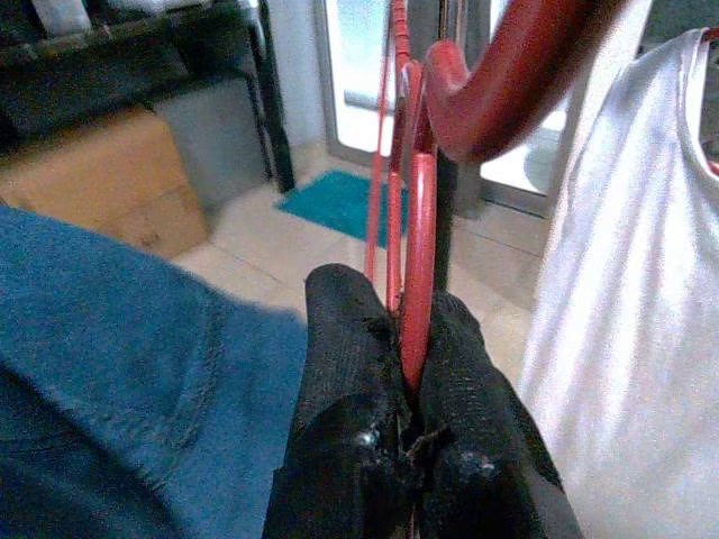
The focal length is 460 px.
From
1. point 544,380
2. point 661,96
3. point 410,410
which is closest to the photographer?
point 410,410

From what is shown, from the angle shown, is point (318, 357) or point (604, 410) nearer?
point (318, 357)

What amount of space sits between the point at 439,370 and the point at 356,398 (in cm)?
1.4

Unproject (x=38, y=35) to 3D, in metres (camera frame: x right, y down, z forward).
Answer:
(-0.735, -0.525, 1.034)

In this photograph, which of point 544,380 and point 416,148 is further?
point 544,380

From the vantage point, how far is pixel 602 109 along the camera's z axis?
0.392m

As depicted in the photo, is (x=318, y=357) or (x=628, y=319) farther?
(x=628, y=319)

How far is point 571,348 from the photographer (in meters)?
0.441

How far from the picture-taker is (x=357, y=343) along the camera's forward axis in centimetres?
7.0

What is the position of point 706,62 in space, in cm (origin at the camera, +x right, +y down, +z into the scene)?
(22.1, -12.8, 28.6)

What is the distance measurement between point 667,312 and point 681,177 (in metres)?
0.105

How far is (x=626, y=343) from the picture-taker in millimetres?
393

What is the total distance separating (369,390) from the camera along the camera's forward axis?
62 millimetres

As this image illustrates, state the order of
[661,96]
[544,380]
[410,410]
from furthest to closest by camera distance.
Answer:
[544,380] > [661,96] > [410,410]

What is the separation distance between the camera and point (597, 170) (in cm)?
40.2

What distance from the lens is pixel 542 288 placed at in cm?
48.1

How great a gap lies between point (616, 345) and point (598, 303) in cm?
3.9

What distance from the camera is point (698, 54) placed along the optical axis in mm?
289

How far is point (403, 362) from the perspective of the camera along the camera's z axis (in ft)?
0.228

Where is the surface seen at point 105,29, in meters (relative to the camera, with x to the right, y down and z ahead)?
(-0.607, -0.561, 1.075)

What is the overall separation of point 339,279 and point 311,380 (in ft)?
0.093

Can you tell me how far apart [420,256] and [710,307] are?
1.152 feet
